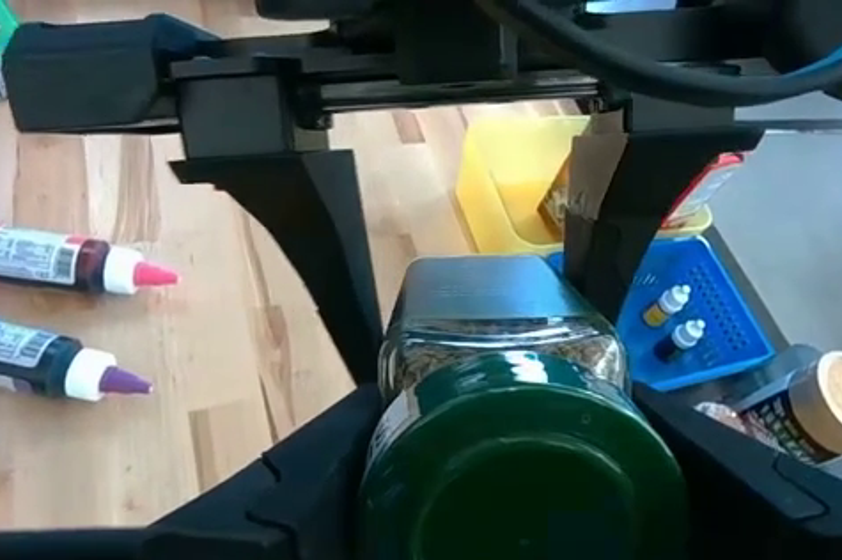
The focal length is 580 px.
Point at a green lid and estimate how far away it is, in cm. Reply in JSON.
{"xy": [523, 502], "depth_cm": 7.3}
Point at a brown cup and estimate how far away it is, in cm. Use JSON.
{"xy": [826, 408], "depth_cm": 33.3}
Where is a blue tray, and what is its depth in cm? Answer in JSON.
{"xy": [681, 263], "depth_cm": 47.4}
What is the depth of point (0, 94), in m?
0.41
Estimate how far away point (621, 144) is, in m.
0.12
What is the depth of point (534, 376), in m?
0.07
